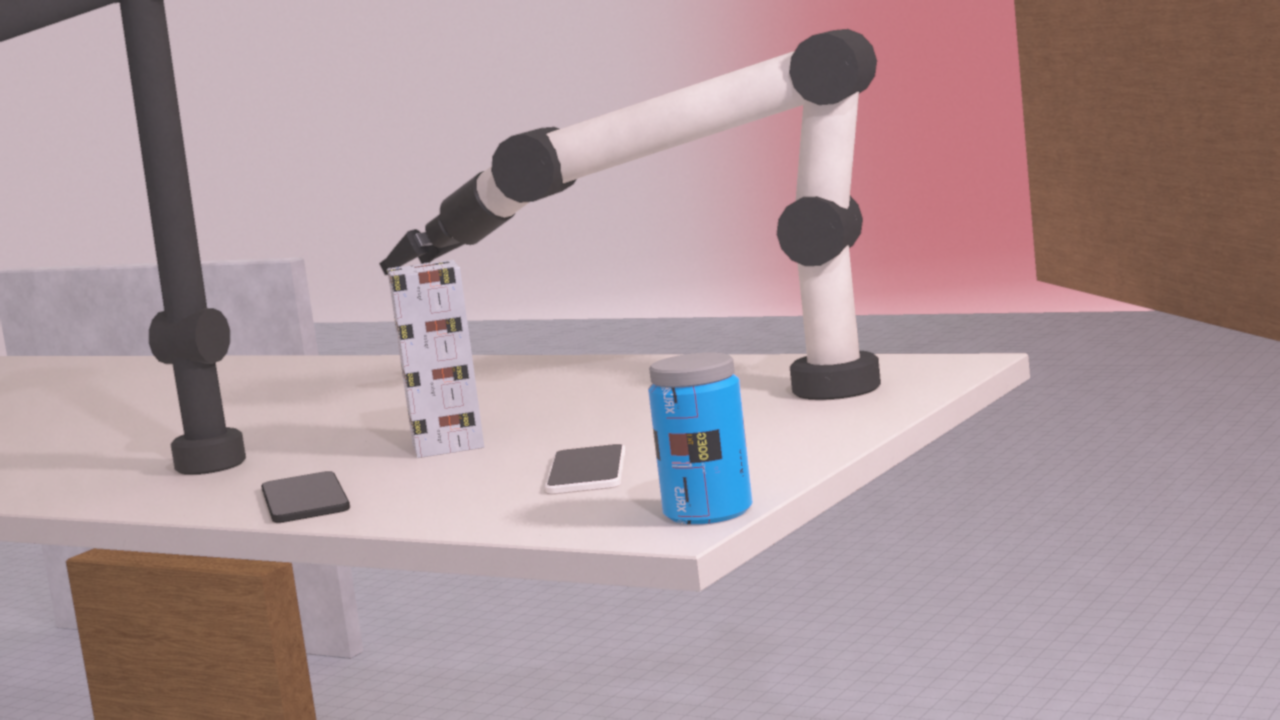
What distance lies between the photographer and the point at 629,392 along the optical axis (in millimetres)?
2220

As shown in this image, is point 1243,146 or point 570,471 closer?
point 570,471

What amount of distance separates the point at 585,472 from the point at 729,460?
0.24m

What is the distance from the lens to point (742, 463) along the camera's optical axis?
1.65 meters

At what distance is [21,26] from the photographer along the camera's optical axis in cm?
195.8

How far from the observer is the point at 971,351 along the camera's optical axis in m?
5.89

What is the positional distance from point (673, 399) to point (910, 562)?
2379 millimetres

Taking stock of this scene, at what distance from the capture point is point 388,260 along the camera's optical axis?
2.21 m

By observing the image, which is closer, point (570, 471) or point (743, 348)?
point (570, 471)

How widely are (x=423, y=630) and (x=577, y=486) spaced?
2130 millimetres

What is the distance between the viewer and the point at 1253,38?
540.1cm

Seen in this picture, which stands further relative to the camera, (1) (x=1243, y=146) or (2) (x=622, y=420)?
(1) (x=1243, y=146)

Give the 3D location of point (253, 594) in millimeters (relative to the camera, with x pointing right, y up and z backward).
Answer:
(-608, -369, -3065)

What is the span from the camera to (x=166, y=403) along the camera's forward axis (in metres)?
2.50

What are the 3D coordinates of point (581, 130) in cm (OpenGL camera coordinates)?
(-6.2, 24.3, -206.6)

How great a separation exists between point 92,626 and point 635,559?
195.2 cm

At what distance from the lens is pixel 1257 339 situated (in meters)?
5.58

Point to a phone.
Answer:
(586, 469)
